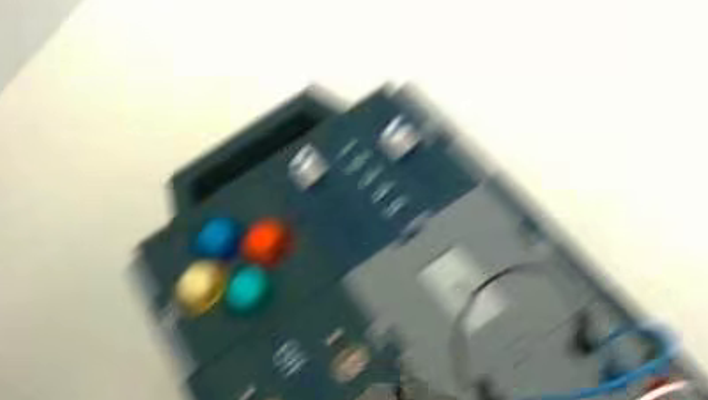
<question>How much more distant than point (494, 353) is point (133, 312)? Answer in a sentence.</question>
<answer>In this image, point (133, 312) is behind point (494, 353) by roughly 18.7 centimeters.</answer>
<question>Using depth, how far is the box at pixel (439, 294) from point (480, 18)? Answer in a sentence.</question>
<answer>The 3D distance between the box at pixel (439, 294) and point (480, 18) comes to 34.0 centimeters.</answer>
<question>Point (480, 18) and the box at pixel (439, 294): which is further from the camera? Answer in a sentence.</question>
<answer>In this photo, of point (480, 18) and the box at pixel (439, 294), the more distant one is point (480, 18).</answer>
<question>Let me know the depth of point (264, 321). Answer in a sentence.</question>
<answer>The estimated depth of point (264, 321) from the camera is 43.0 centimeters.</answer>
